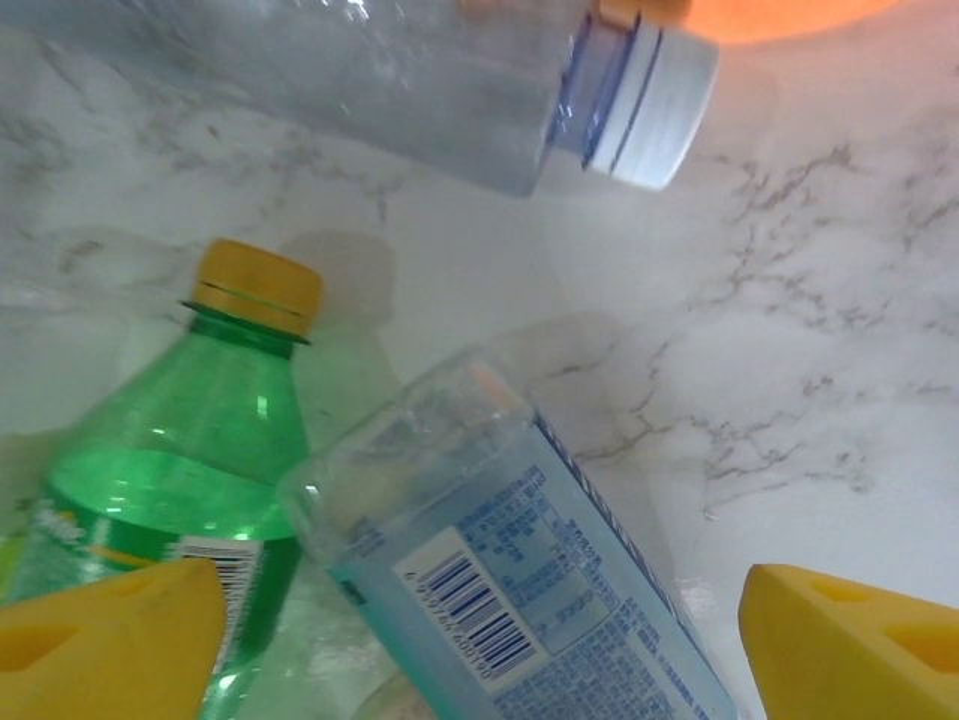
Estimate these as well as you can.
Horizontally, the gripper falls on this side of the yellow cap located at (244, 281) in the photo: right
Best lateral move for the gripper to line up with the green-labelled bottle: left.
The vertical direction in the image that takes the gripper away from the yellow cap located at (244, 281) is down.
